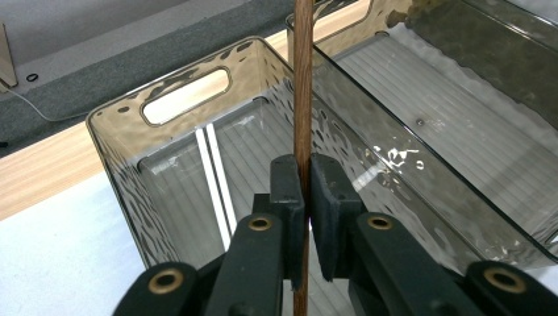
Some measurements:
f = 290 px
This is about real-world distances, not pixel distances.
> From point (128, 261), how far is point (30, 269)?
Roughly 7.8 centimetres in a straight line.
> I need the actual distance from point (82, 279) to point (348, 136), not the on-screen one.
23.3 centimetres
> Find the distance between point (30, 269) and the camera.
22.8 centimetres, roughly.
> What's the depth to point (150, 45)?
136.8 centimetres or so.
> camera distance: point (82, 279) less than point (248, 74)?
Yes.
